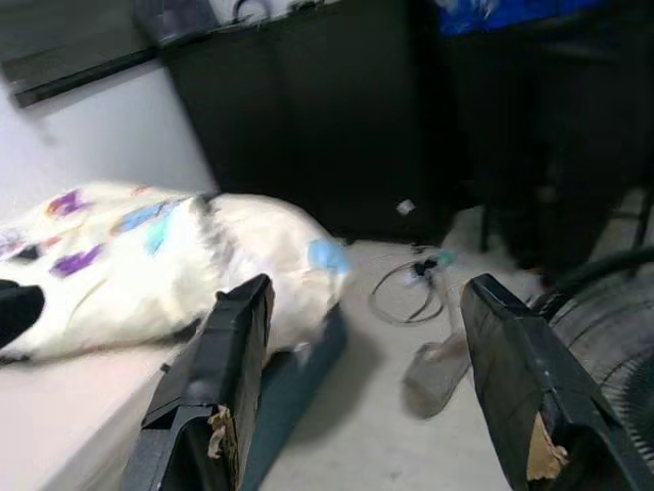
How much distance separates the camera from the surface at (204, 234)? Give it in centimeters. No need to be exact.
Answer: 68
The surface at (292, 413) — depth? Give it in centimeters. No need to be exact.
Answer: 98
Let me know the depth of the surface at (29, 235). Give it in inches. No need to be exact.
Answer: 42
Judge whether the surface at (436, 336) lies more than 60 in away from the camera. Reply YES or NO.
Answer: NO
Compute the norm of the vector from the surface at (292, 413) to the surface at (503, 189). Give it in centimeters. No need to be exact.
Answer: 74
